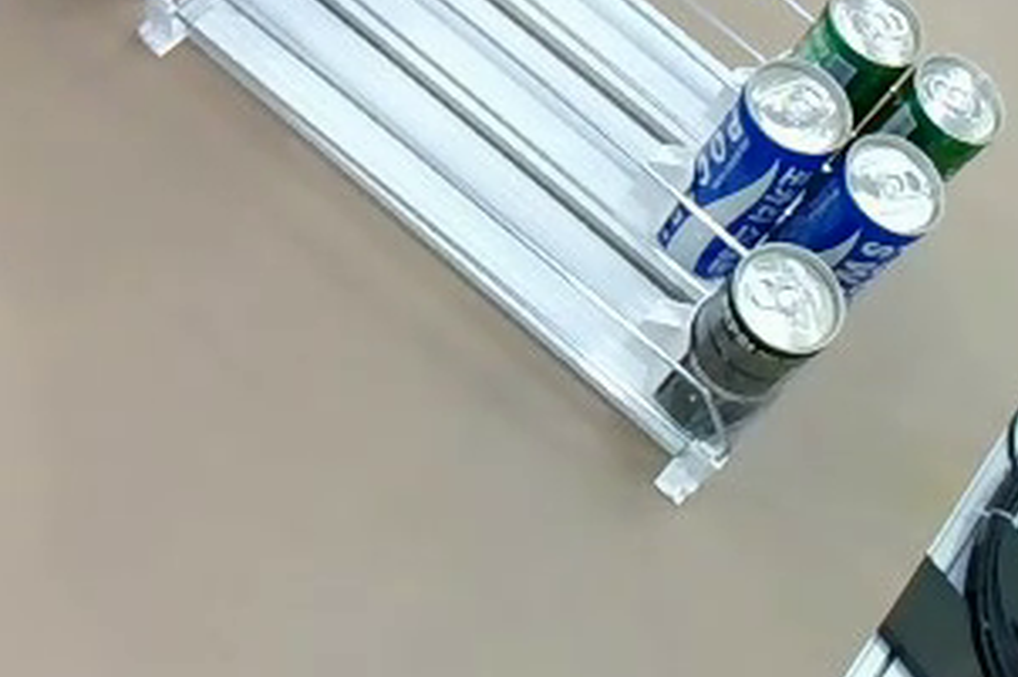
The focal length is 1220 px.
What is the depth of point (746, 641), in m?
0.597
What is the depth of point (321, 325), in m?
0.587
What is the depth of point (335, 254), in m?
0.600
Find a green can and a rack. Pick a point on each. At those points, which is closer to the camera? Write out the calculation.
Green can: pixel (864, 42), depth: about 55.6 cm
Rack: pixel (527, 109), depth: about 65.3 cm
Depths: 55.6 < 65.3
Closer: green can
